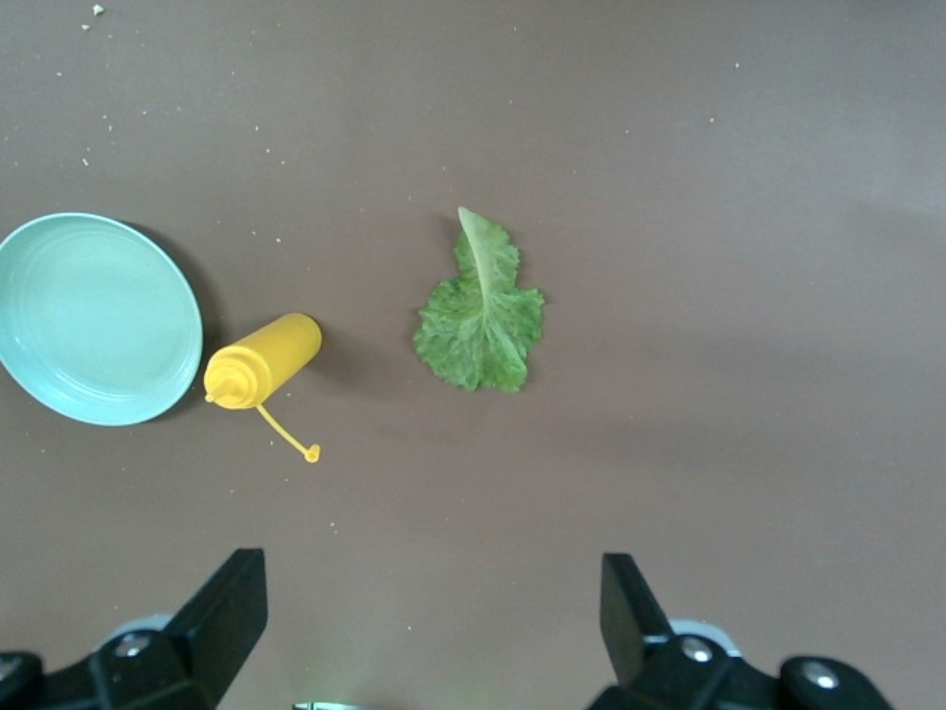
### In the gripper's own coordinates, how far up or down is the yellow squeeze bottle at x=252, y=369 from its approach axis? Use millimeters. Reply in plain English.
The up/down move of the end effector in its own frame that lines it up with the yellow squeeze bottle at x=252, y=369 is 24 mm up.

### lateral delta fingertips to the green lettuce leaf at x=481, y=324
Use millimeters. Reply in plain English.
The TCP must translate sideways to align with the green lettuce leaf at x=481, y=324, by 18 mm to the right.

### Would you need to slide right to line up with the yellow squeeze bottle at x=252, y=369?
no

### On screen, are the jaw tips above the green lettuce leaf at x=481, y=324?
No.

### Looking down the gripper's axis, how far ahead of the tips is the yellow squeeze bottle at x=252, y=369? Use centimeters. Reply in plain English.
In the gripper's forward direction, the gap from the tips to the yellow squeeze bottle at x=252, y=369 measures 24.3 cm.

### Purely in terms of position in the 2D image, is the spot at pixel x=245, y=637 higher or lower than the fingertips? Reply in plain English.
In the 2D image, the spot at pixel x=245, y=637 appears lower than the fingertips.

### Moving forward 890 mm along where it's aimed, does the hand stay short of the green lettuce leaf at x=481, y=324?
no

